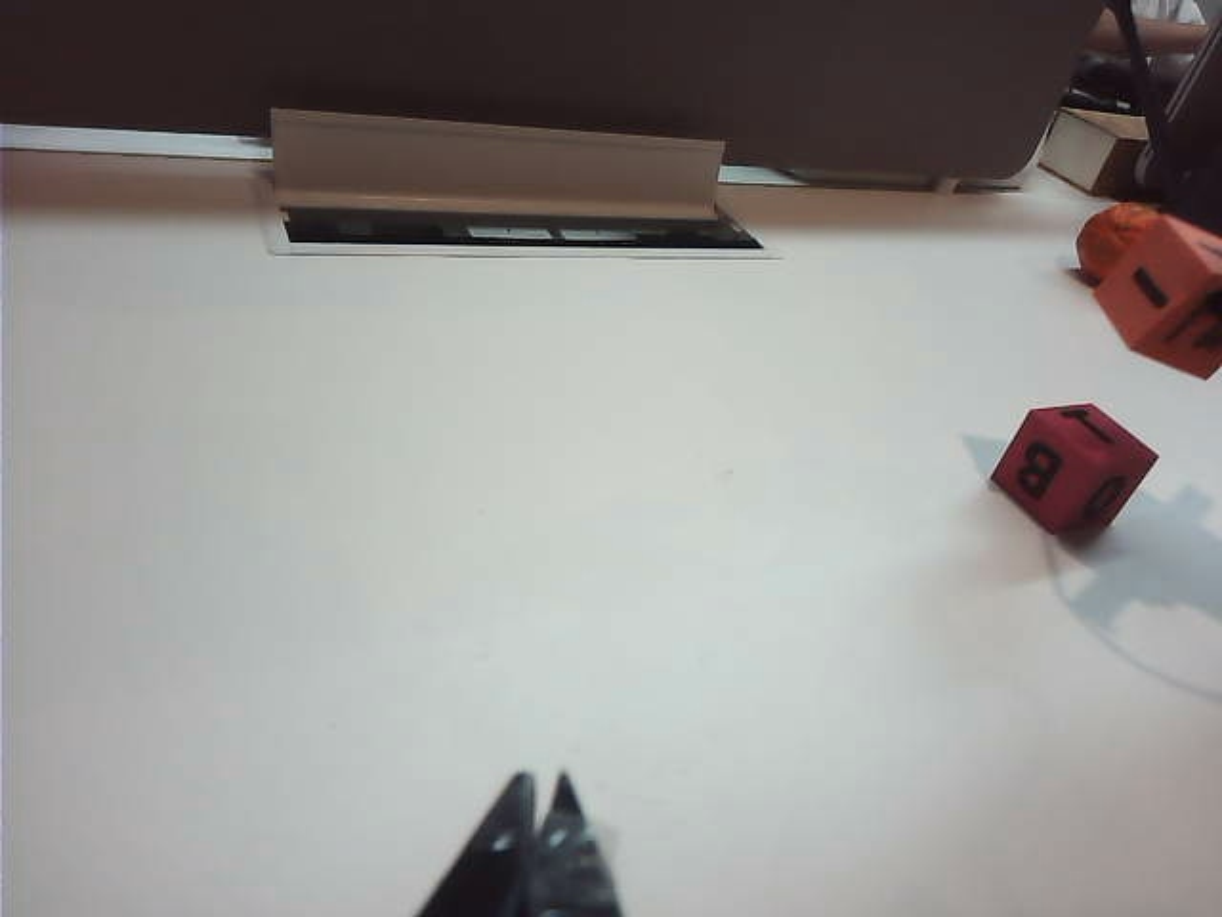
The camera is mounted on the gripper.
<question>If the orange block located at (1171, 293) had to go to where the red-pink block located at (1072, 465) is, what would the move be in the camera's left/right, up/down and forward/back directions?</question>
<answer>Left by 1.9 cm / down by 8.1 cm / forward by 5.4 cm.</answer>
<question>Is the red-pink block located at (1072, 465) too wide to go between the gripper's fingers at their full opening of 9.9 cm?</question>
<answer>Nope.</answer>
